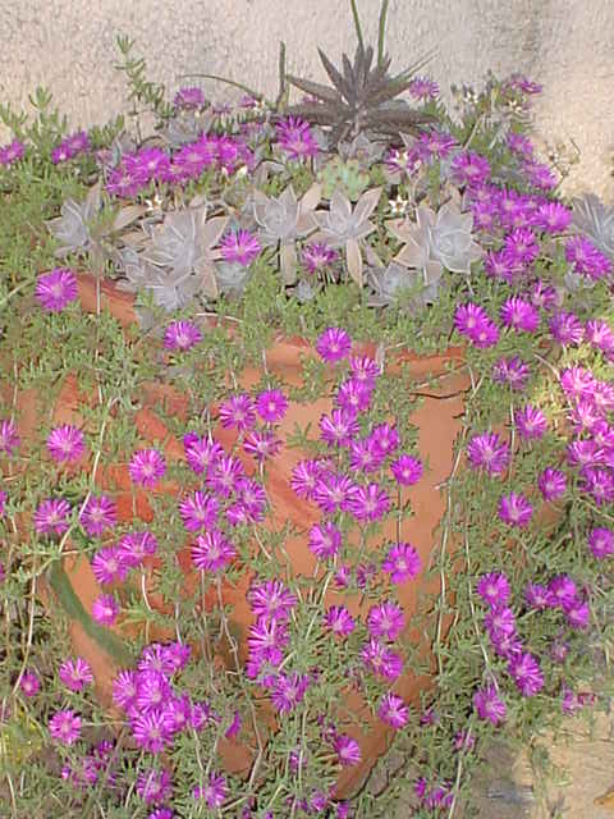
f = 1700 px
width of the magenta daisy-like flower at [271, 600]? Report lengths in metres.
roughly 0.04 meters
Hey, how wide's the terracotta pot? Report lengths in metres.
About 0.40 meters across.
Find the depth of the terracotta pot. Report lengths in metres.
Roughly 1.53 meters from the viewpoint.
